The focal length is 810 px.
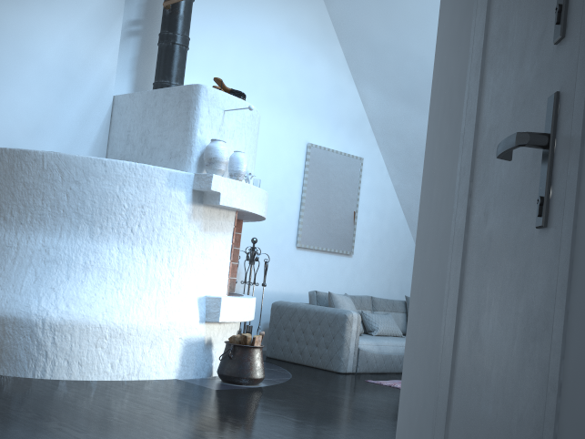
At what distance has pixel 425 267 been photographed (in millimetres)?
2538

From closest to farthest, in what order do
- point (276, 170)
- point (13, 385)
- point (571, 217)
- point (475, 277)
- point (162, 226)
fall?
point (571, 217), point (475, 277), point (13, 385), point (162, 226), point (276, 170)

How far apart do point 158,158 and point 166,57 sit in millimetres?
1170

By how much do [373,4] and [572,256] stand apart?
817cm

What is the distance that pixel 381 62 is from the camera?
9336 mm

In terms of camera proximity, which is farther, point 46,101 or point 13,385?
point 46,101

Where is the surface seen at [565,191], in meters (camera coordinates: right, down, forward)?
(0.40, -0.04, 1.20)

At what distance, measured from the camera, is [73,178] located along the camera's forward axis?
5889 mm

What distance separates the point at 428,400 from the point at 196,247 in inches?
168

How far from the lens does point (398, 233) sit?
34.3 ft

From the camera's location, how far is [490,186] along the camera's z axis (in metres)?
1.75

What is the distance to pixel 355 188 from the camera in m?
9.78

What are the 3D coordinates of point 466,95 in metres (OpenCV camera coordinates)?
(0.45, -0.32, 2.13)

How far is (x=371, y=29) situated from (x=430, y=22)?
787mm

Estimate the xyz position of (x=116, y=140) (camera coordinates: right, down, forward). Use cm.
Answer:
(-154, -69, 706)

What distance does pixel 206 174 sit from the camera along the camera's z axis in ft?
20.5

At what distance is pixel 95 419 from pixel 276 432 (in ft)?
3.27

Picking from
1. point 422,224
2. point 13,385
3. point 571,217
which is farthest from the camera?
point 13,385

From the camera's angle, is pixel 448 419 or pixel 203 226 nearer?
pixel 448 419

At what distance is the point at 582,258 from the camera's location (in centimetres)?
111

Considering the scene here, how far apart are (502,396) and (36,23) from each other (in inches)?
239

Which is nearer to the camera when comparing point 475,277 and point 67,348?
point 475,277

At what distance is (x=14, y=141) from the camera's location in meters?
6.52
